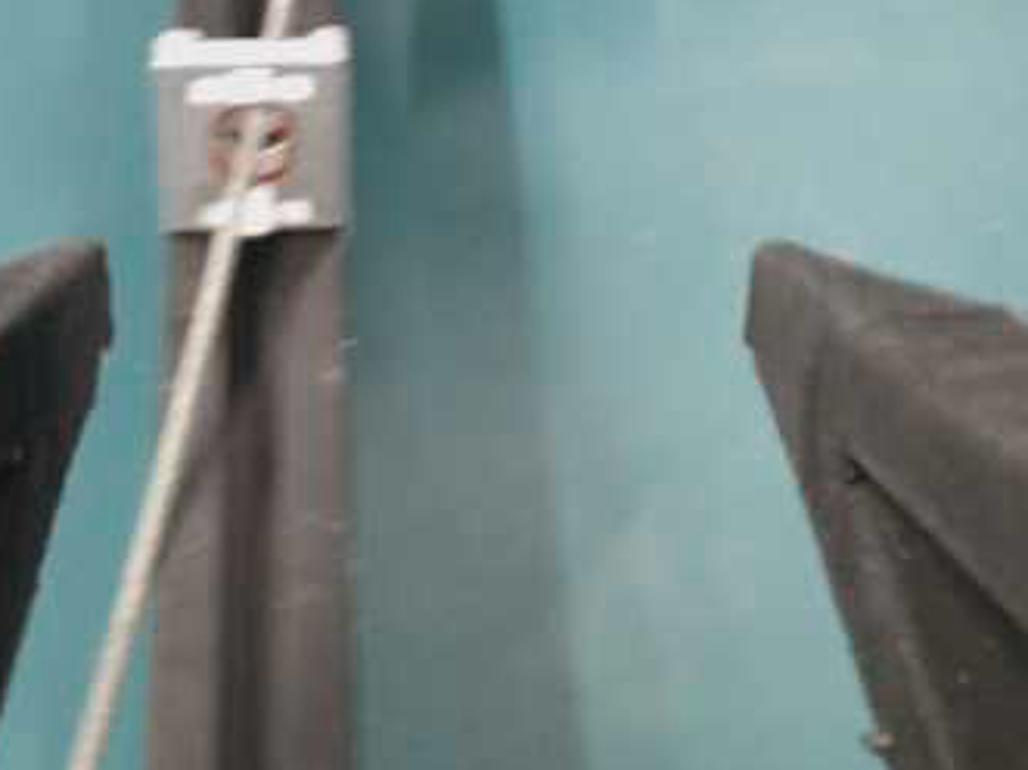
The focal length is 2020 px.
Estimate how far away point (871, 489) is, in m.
0.13
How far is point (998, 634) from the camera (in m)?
0.12
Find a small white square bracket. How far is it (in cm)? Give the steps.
Location: (209, 79)
Endpoints: (156, 135), (345, 128)
Span in the image = sqrt((345 - 156)**2 + (135 - 128)**2) = 189 px
Actual span ~ 2.0 cm
Distance = focal length * actual span / span in the image = 2020 * 2.0 / 189 = 21.4 cm
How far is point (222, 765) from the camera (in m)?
0.18
